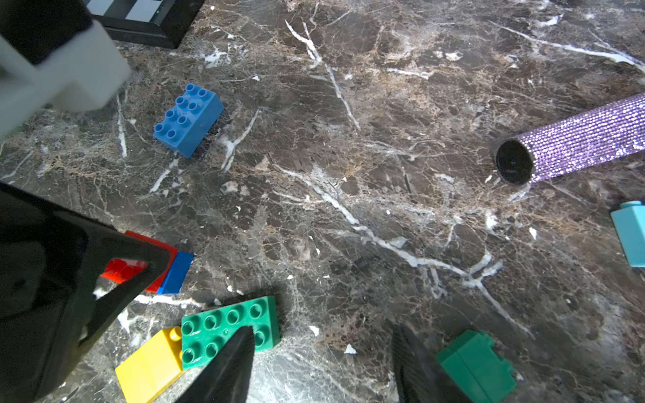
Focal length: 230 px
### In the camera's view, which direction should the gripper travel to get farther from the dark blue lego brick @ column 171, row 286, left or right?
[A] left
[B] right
[B]

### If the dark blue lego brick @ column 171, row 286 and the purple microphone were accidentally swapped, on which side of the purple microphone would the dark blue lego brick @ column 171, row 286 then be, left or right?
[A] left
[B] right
[B]

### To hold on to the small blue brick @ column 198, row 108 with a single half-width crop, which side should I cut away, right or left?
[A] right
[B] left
[A]

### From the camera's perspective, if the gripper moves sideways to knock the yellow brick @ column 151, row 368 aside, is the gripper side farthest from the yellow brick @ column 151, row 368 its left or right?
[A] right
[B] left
[A]

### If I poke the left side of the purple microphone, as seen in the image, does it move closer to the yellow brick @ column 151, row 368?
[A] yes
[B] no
[B]

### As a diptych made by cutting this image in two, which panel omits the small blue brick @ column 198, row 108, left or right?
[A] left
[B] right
[B]

